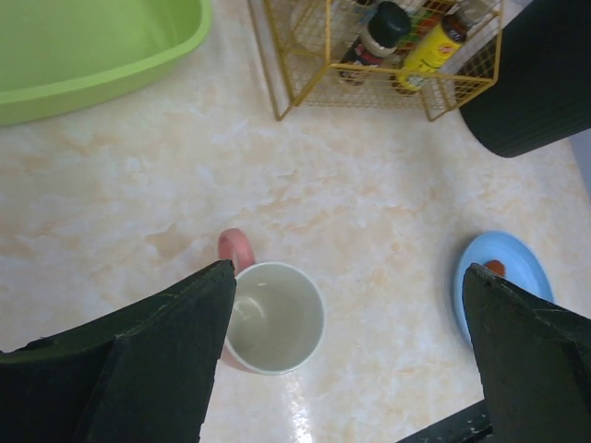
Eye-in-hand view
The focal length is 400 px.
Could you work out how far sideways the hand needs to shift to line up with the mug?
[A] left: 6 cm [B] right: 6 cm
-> A
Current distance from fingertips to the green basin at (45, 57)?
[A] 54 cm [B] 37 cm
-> B
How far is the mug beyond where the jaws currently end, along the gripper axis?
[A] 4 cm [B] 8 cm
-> B
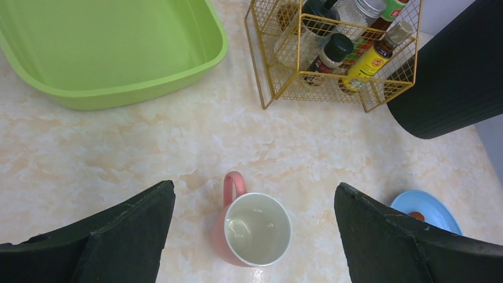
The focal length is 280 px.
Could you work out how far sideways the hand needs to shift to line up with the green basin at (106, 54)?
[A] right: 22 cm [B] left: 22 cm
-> B
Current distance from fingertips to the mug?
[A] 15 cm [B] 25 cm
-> B
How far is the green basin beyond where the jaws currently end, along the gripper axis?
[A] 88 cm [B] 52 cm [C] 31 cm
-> C
